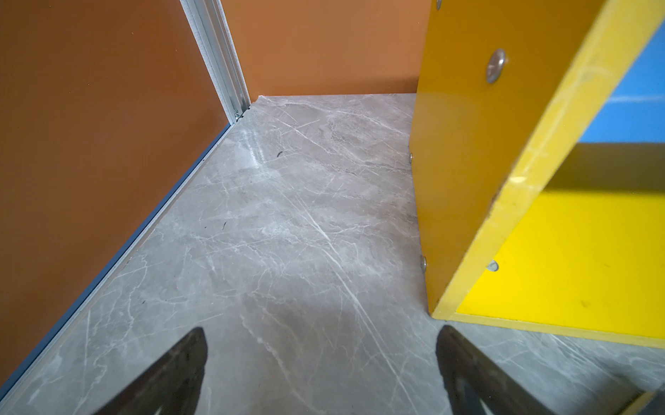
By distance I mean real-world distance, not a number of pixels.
Euclidean distance the spot at (x=143, y=114) to the spot at (x=130, y=274)	7.4 inches
depth to the spot at (x=327, y=372)	6.0 inches
range to the spot at (x=244, y=100)	17.8 inches
the spot at (x=143, y=114)/the spot at (x=130, y=274) farther from lens	the spot at (x=143, y=114)
